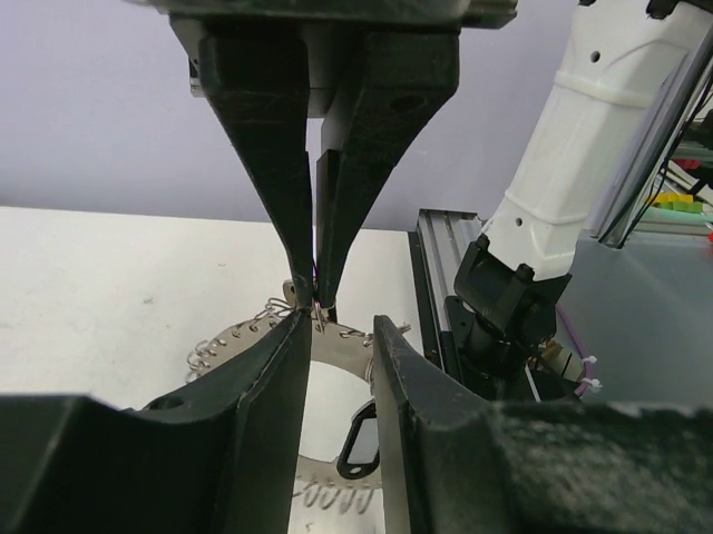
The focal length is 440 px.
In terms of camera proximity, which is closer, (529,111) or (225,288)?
(225,288)

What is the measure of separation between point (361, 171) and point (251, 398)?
7.7cm

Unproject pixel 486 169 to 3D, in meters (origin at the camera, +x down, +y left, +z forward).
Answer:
(-0.152, -0.196, 0.649)

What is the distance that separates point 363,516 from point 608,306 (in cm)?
41.5

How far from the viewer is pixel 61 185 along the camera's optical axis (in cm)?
67.0

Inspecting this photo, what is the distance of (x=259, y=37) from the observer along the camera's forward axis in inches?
3.47

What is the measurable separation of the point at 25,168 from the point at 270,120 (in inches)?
29.14

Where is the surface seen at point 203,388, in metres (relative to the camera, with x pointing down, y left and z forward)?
(0.022, 0.028, 0.082)

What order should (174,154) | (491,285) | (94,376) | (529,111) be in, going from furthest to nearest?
1. (174,154)
2. (529,111)
3. (94,376)
4. (491,285)

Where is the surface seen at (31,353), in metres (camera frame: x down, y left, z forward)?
(0.082, 0.325, 0.437)

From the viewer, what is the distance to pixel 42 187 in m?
0.672

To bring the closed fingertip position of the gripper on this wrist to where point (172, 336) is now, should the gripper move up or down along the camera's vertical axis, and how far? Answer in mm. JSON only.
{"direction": "down", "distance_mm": 52}

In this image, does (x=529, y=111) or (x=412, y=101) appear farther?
(x=529, y=111)

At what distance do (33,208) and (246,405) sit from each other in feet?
2.412

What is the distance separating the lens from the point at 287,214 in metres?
0.142

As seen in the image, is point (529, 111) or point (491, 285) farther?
point (529, 111)

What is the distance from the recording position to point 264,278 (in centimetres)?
55.1

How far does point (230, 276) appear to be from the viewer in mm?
550

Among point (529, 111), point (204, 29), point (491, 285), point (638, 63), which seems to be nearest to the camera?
point (204, 29)

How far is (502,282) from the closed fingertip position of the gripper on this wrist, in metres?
0.250

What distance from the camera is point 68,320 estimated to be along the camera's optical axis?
1.552 ft

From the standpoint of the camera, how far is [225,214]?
698 millimetres

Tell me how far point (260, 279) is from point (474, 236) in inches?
12.71

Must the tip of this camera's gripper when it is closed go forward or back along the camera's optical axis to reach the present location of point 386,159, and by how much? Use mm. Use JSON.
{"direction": "back", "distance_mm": 23}

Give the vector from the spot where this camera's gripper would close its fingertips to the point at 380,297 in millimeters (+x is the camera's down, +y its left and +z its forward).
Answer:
(14, -37, 390)

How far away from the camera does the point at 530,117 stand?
0.598 m

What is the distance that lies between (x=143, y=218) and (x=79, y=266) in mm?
122
